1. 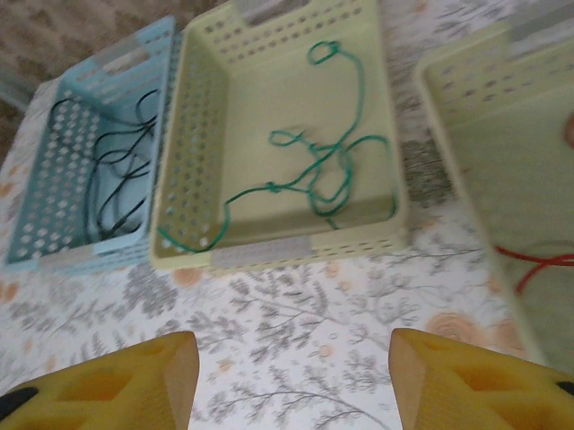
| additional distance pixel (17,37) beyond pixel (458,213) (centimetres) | 35.5 |
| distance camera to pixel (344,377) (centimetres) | 26.9 |
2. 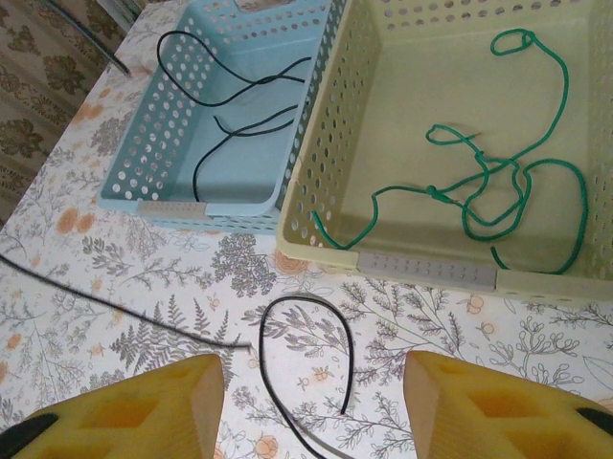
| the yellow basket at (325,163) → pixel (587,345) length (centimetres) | 22.5 |
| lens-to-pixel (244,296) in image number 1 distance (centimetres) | 33.3 |
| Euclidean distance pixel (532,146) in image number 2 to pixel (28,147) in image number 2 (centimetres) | 76.0 |
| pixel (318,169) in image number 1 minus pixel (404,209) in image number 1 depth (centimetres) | 13.2 |
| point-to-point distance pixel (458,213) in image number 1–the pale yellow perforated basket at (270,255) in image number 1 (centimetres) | 15.6 |
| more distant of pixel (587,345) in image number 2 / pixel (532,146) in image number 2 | pixel (532,146) in image number 2 |
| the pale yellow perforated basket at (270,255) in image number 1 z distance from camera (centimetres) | 24.1 |
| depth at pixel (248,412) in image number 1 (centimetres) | 29.0 |
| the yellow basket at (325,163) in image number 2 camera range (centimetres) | 31.5 |
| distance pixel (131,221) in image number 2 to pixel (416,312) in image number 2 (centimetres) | 35.5 |
